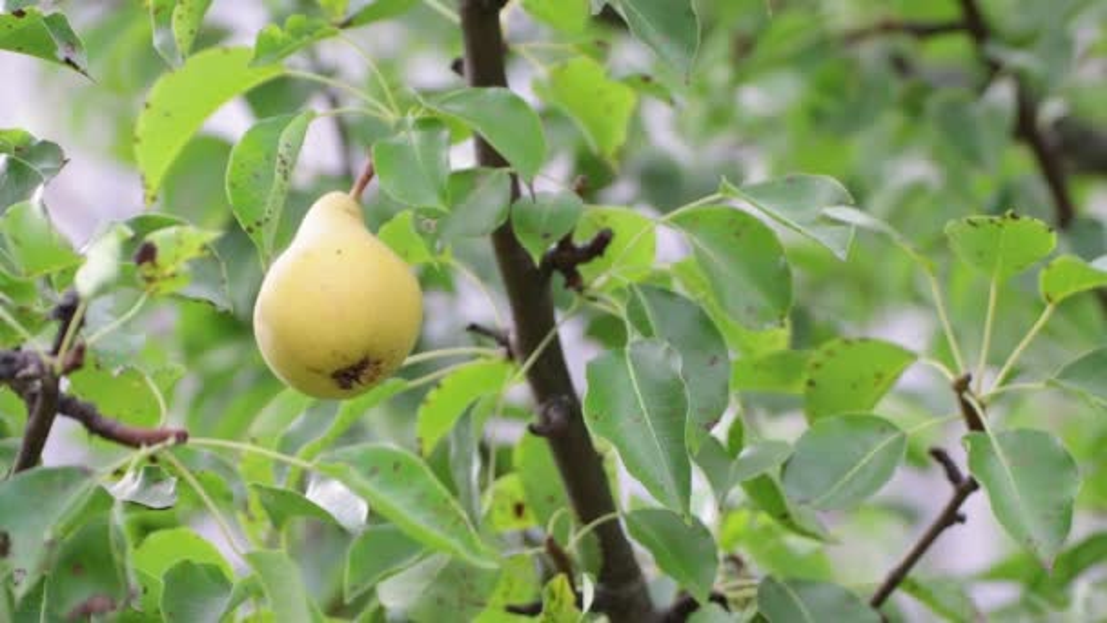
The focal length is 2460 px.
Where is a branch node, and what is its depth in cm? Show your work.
Pixel: (576, 257)
Edges: (545, 274), (614, 232)
Span in pixels = √((614 - 545)² + (274 - 232)²) = 81 px
Actual span ≈ 3.3 cm
Depth = focal length · actual span / span in pixels = 2460 · 3.3 / 81 = 100.2 cm
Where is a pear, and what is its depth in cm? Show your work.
Pixel: (337, 305)
Edges: (330, 398), (345, 194)
Span in pixels = √((345 - 330)² + (398 - 194)²) = 205 px
Actual span ≈ 7.5 cm
Depth = focal length · actual span / span in pixels = 2460 · 7.5 / 205 = 90.0 cm
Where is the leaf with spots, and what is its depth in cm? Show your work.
Pixel: (645, 416)
Edges: (621, 350), (681, 514)
Span in pixels = √((681 - 621)² + (514 - 350)²) = 175 px
Actual span ≈ 6.5 cm
Depth = focal length · actual span / span in pixels = 2460 · 6.5 / 175 = 91.4 cm
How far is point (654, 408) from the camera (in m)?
0.918
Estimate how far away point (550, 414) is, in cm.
101.9
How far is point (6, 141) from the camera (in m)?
0.915
